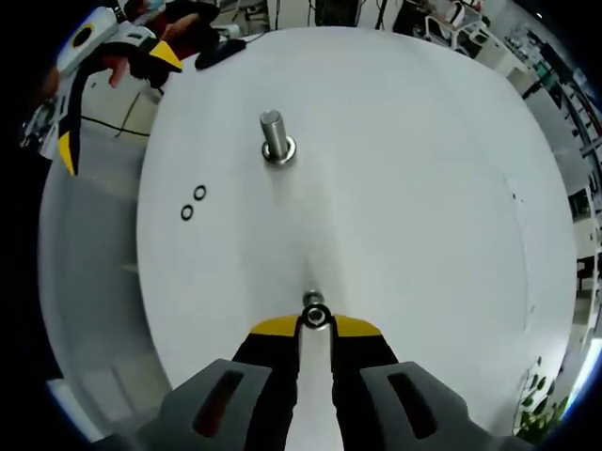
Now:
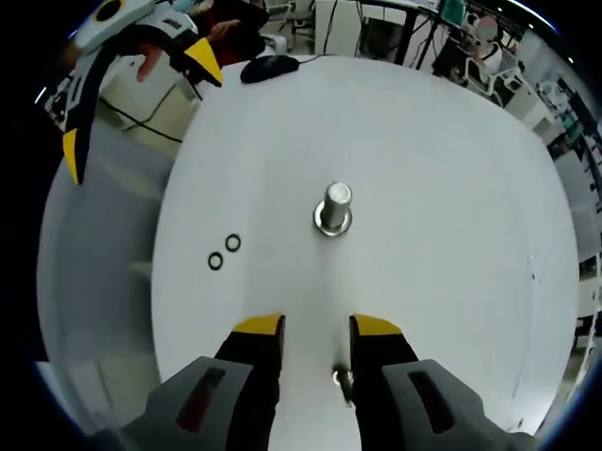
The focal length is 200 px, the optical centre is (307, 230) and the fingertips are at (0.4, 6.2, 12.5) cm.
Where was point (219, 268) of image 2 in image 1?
[190, 218]
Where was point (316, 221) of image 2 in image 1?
[265, 153]
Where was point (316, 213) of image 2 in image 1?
[264, 148]
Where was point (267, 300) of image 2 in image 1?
[236, 245]
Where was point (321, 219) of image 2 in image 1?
[269, 151]
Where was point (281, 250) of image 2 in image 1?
[241, 188]
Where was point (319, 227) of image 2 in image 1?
[268, 158]
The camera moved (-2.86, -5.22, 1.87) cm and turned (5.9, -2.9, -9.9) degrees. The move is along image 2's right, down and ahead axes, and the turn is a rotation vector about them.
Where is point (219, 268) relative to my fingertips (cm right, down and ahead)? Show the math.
Same point in image 1: (190, 218)
Lens distortion: too large to triangulate
Depth: about 18.4 cm
Right of the camera: about -8.9 cm
Down from the camera: about 3.9 cm
From the fingertips = (right, down, depth) - fingertips = (-8.9, 3.9, 18.4) - (0.4, 6.2, 12.5) = (-9.3, -2.3, 5.9) cm
Would closing now pinch that exact spot? no
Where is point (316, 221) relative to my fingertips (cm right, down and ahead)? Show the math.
Same point in image 1: (265, 153)
Lens distortion: too large to triangulate
Depth: about 18.2 cm
Right of the camera = (x - centre x) * depth / focal length = (316 - 307) * 18.2 / 200 = 0.8 cm
Down from the camera = (y - centre y) * depth / focal length = (221 - 230) * 18.2 / 200 = -0.8 cm
From the fingertips = (right, down, depth) - fingertips = (0.8, -0.8, 18.2) - (0.4, 6.2, 12.5) = (0.4, -7.0, 5.7) cm
Would closing now pinch that exact spot? no
